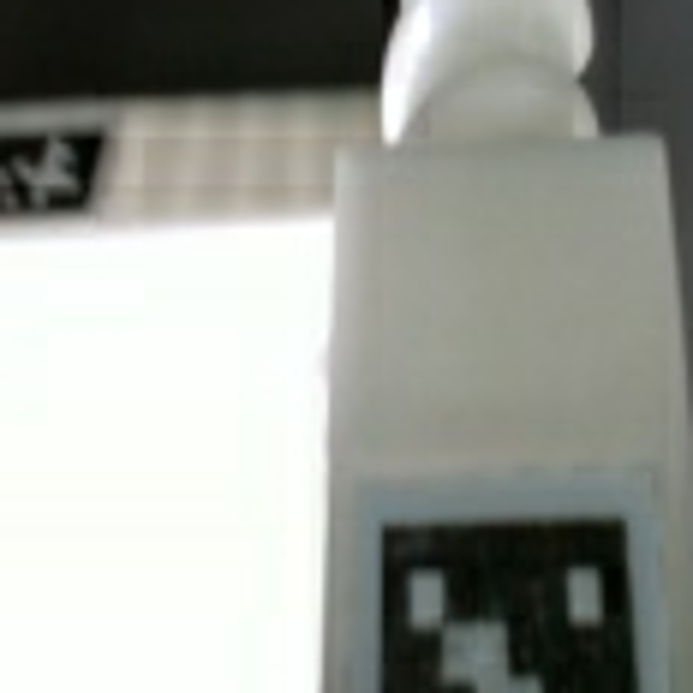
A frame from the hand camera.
| measured depth of pixel 56,110 | 189 millimetres |
| pixel 253,38 distance from lens | 186 millimetres |
| pixel 56,349 distance to camera | 204 millimetres |
